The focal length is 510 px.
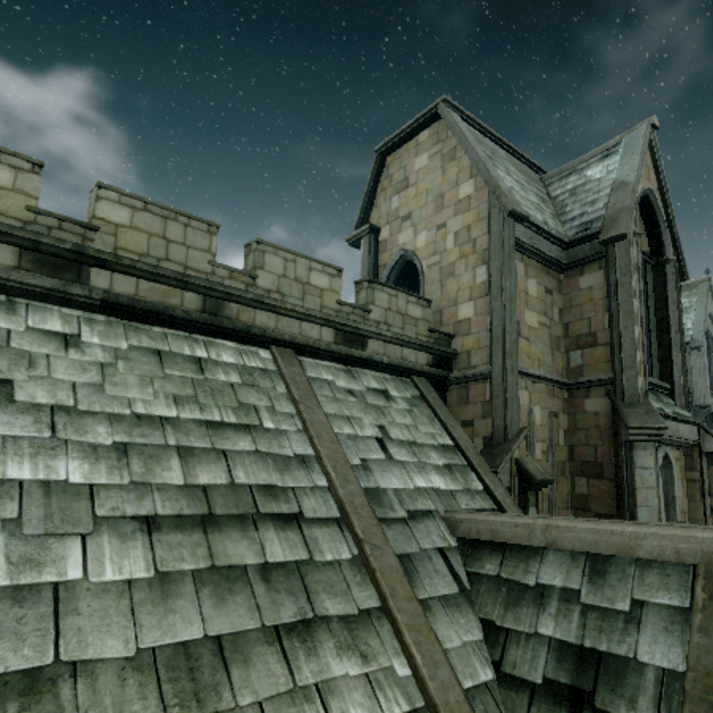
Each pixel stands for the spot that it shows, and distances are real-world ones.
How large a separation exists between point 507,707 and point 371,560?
2.67 metres

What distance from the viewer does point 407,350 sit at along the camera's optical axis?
1316 cm

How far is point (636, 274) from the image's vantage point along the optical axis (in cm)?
1392

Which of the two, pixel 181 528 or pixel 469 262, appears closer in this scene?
pixel 181 528

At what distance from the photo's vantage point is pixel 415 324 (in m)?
13.5

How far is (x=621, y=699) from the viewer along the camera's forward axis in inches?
217

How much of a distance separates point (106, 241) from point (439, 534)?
7.70 m

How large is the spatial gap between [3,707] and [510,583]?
6371mm

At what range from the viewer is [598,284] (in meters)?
14.2

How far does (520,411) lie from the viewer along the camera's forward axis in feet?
41.8

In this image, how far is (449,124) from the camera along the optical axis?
15617mm

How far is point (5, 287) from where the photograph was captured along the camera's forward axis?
8.20 metres

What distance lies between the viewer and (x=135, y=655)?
16.0ft

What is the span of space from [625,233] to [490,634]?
1091cm

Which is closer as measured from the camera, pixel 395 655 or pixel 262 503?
pixel 395 655

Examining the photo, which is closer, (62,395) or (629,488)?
(62,395)

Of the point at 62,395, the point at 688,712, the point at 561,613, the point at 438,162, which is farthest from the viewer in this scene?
the point at 438,162

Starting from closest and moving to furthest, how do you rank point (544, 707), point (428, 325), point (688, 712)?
point (688, 712)
point (544, 707)
point (428, 325)

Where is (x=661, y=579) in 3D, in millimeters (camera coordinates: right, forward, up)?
(3877, 6038, -2827)

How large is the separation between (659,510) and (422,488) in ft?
21.6

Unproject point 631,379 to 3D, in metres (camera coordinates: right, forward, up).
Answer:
(7.12, 12.83, -0.62)

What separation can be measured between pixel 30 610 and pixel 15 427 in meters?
2.46

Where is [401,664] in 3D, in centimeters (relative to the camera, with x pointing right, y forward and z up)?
(59, 620, -400)
